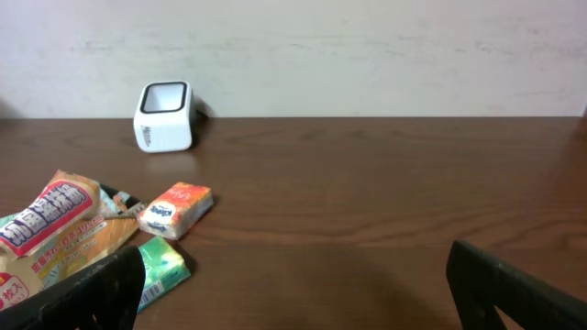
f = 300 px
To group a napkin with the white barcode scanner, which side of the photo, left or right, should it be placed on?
Left.
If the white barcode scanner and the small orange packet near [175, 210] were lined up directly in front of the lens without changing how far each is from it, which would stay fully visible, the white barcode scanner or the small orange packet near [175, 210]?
The small orange packet.
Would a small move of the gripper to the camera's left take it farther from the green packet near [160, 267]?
No.
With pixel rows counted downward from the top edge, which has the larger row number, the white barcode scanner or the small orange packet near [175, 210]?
The small orange packet.
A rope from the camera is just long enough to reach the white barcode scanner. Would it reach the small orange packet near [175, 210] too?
Yes.
